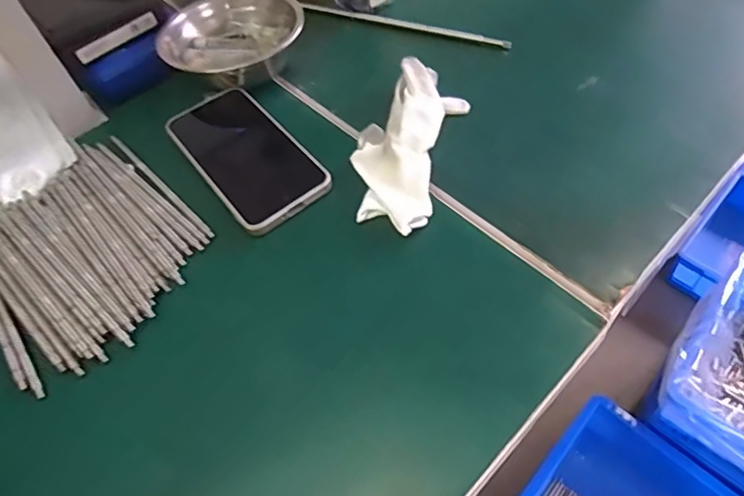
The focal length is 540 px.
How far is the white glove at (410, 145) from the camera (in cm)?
44.3
